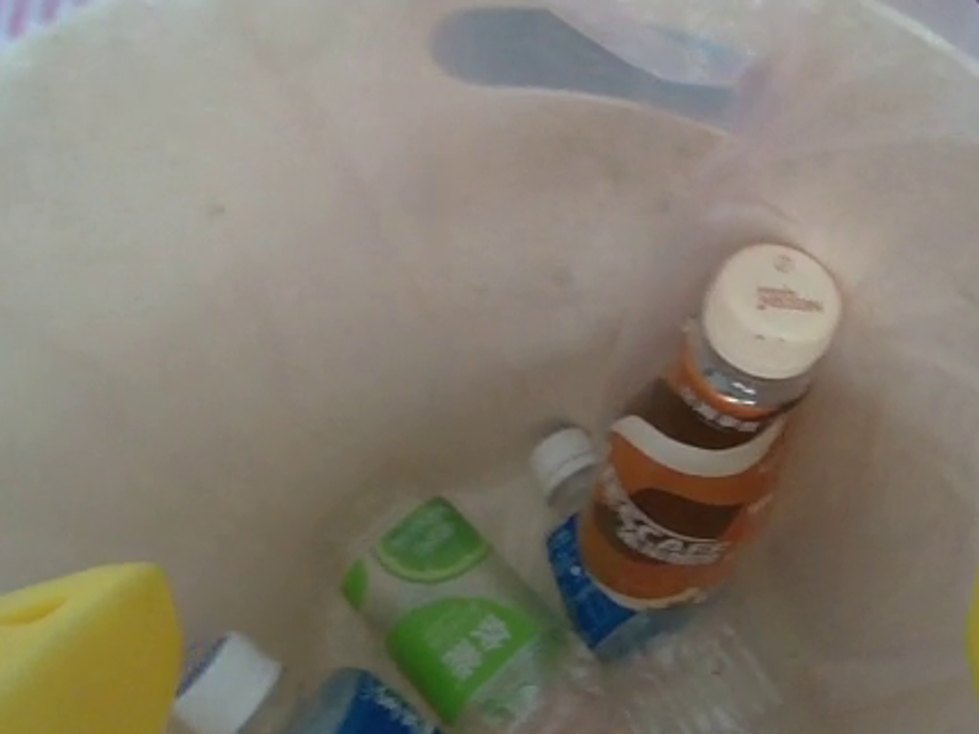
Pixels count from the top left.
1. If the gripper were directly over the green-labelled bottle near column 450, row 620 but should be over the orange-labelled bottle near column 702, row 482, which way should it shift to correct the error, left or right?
right
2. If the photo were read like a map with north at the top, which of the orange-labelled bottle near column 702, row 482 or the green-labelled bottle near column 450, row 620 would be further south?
the green-labelled bottle
